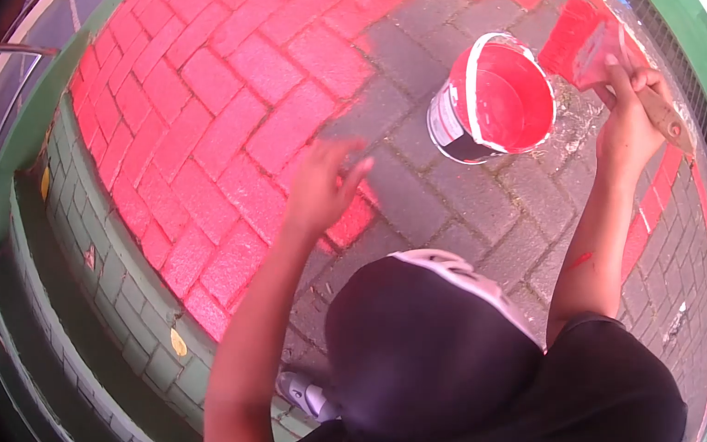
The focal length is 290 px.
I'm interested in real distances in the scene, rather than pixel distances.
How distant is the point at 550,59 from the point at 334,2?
508mm

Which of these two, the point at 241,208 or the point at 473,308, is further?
the point at 241,208

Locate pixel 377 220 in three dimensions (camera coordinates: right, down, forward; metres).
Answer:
(0.047, -0.002, 0.562)

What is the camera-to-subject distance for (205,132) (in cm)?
57.2

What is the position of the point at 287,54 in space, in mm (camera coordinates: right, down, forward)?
(-155, -360, 536)

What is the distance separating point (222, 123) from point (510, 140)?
599 mm

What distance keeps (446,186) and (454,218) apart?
6.7 centimetres

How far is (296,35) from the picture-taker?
20.91 inches

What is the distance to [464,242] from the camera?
0.54m

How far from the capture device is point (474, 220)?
534 mm

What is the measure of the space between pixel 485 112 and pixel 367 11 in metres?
0.36

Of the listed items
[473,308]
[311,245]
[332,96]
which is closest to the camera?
[473,308]

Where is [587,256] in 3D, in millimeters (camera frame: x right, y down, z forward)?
(257, 41, 235)

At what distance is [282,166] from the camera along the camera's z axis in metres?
0.56

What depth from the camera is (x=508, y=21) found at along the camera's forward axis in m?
0.49

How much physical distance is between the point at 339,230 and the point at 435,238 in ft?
0.63

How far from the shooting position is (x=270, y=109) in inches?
21.77

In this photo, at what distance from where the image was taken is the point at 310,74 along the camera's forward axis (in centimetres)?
53.8

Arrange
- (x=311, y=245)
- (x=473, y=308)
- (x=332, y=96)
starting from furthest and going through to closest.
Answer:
1. (x=332, y=96)
2. (x=311, y=245)
3. (x=473, y=308)

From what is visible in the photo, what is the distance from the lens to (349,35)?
0.53 m

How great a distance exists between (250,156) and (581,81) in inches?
23.23
